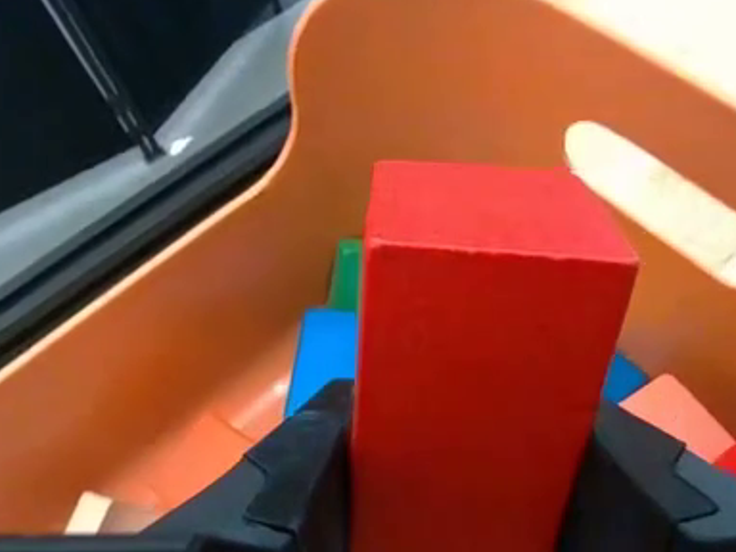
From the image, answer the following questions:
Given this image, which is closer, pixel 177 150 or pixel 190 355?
pixel 190 355

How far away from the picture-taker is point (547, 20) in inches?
5.80

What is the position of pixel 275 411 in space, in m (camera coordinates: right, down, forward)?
(-0.034, 0.049, 0.223)

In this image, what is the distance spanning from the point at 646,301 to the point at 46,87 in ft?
4.344

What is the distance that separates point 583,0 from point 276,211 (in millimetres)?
222

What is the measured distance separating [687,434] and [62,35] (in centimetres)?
129.7

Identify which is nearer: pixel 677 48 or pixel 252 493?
pixel 252 493

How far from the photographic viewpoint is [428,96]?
0.583ft

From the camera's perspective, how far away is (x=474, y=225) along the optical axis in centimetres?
7.2

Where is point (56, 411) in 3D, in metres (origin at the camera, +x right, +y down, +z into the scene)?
(-0.091, 0.040, 0.179)

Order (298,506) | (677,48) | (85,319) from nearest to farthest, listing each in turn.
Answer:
1. (298,506)
2. (85,319)
3. (677,48)

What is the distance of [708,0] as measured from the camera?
1.016 ft

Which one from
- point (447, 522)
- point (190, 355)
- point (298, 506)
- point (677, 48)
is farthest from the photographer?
point (677, 48)

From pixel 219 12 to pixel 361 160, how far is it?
1.446m

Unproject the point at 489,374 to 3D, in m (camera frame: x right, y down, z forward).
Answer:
(0.014, 0.012, 0.073)

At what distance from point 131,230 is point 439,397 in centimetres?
21.4

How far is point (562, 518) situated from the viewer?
0.080 metres

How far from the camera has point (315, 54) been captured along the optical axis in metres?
0.167

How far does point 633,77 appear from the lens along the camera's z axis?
5.48 inches

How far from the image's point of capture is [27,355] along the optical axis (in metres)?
0.166

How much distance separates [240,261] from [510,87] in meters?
0.094

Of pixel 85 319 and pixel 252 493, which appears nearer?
pixel 252 493

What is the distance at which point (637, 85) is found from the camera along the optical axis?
0.456 ft
